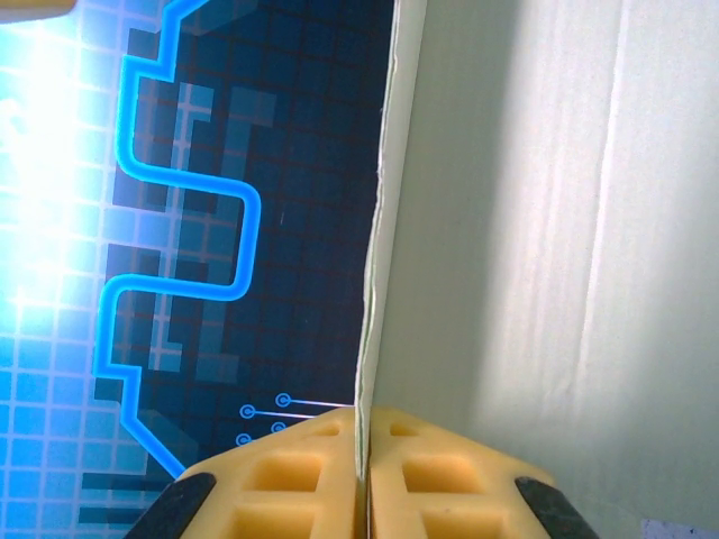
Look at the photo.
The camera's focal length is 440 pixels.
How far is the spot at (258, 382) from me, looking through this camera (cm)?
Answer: Maybe 50.8 cm.
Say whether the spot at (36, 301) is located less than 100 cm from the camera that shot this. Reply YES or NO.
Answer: YES
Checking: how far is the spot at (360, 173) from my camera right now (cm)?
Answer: 48.6 cm, roughly.
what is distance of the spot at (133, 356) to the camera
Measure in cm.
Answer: It's 48.0 cm away.
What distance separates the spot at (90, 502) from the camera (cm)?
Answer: I'd say 49.9 cm.
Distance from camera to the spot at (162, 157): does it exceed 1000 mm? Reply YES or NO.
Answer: NO
